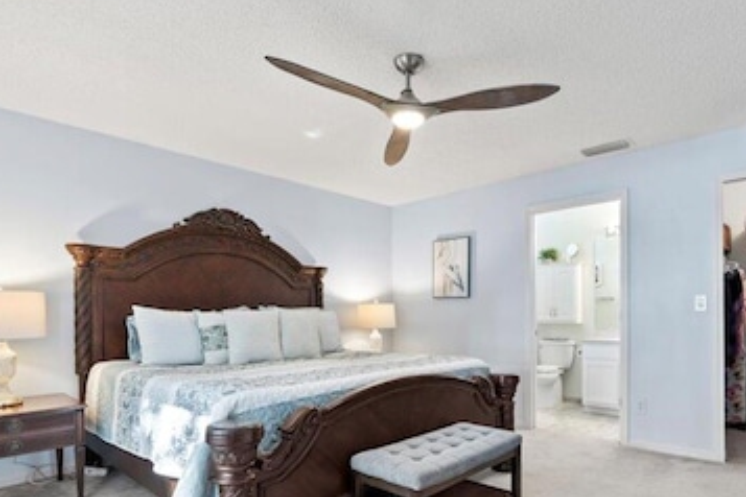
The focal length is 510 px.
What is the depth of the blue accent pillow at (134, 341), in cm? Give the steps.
Edge pixels: (132, 314), (135, 362)
Physical size ≈ 33.5 cm
Size in pixels = √((135 - 132)² + (362 - 314)²) = 48 px
Depth = focal length · physical size / size in pixels = 510 · 33.5 / 48 = 355.9 cm
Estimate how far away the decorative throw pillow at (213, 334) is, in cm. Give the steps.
Edge pixels: (209, 311), (218, 365)
Physical size ≈ 38.8 cm
Size in pixels = √((218 - 209)² + (365 - 311)²) = 55 px
Depth = focal length · physical size / size in pixels = 510 · 38.8 / 55 = 359.8 cm
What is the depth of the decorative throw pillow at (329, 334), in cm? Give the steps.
Edge pixels: (326, 309), (332, 353)
Physical size ≈ 38.0 cm
Size in pixels = √((332 - 326)² + (353 - 309)²) = 44 px
Depth = focal length · physical size / size in pixels = 510 · 38.0 / 44 = 440.5 cm
